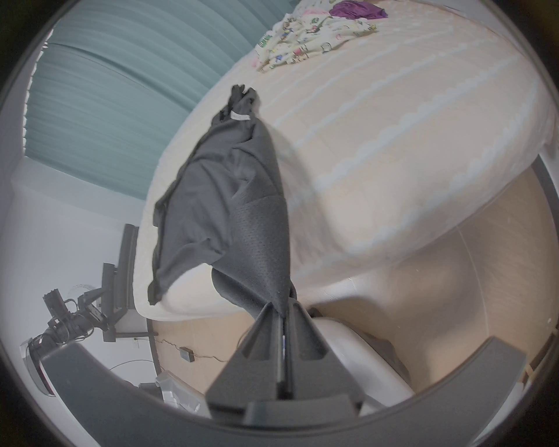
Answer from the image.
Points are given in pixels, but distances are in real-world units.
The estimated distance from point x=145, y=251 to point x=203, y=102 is 96.4 cm.
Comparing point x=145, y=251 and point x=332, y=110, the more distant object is point x=145, y=251.
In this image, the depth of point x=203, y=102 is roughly 76.6 cm.
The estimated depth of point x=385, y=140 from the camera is 11.5 cm.
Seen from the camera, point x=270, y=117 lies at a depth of 23.5 cm.
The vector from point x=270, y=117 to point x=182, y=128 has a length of 115.1 cm.
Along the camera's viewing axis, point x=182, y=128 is 92.6 cm out.
